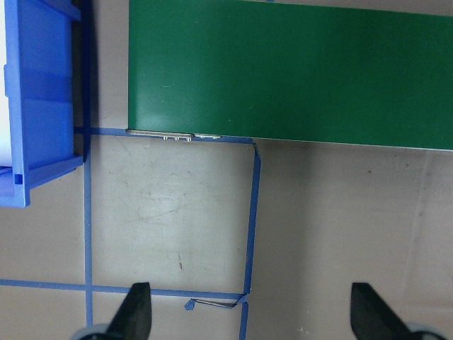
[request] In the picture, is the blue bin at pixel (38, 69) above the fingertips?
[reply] yes
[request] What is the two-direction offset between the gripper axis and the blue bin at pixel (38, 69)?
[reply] 220mm left, then 145mm up
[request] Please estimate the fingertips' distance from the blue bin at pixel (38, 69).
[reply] 338mm
